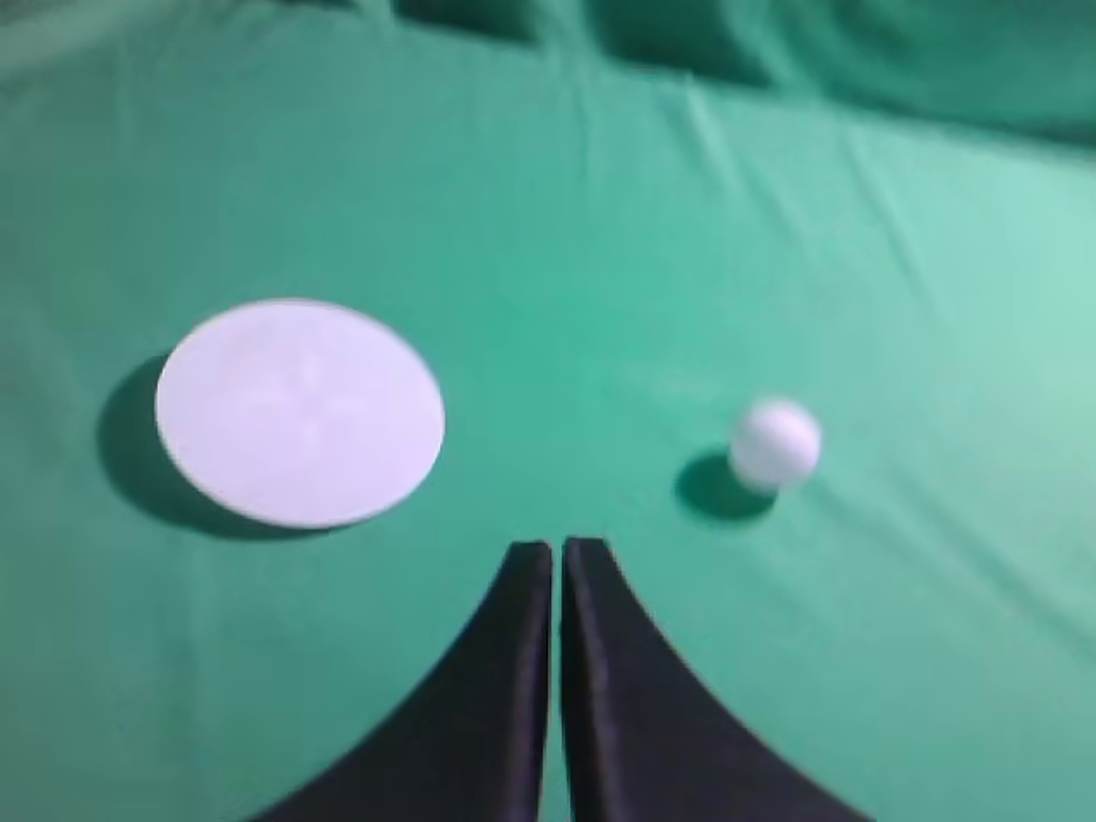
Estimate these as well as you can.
Check whether the width of the plate @ [300, 415] is under 6.8 cm. Reply YES or NO.
Answer: NO
How far back from the lens is the plate @ [300, 415] (cm)?
Answer: 35.8
